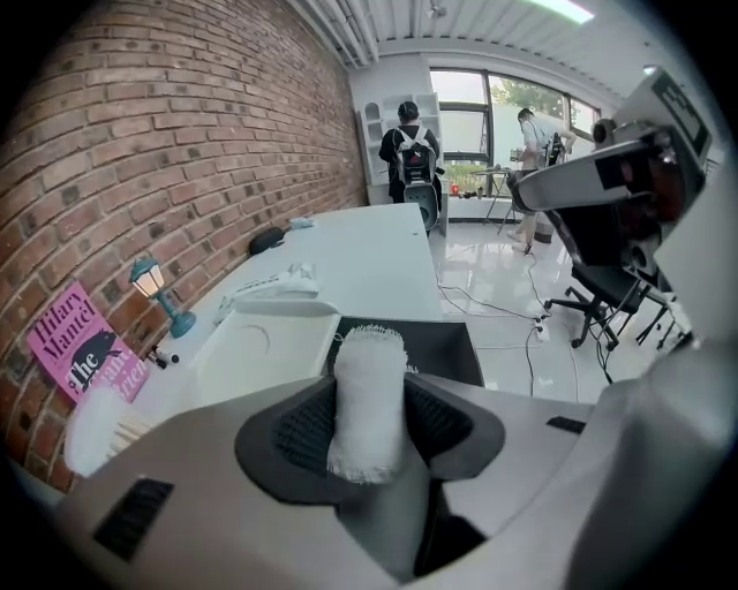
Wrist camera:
**Question:** Is the distance from the camera to the box at (444, 347) smaller than the distance from the camera to the surface at (300, 153)?
**Answer:** yes

**Question:** Who is nearer to the camera, the surface at (299, 349) or the surface at (243, 290)? Answer in a sentence.
**Answer:** Pretty sure it's the surface at (299, 349).

**Question:** Now find how far the box at (444, 347) is from the surface at (505, 167). Tell me briefly.
**Answer:** Somewhere around 327.8 cm.

**Question:** how far is the surface at (216, 233) from the surface at (524, 326) in real life
Tell me briefly.
**Answer:** Straight line: 171.6 cm.

**Question:** Guess how far the surface at (216, 233) is from the lens. Answer in a sentence.
**Answer:** It's 42.8 cm away.

**Question:** What's the distance from my viewpoint to the surface at (524, 326)? Tell me briefly.
**Answer:** About 96.3 cm.

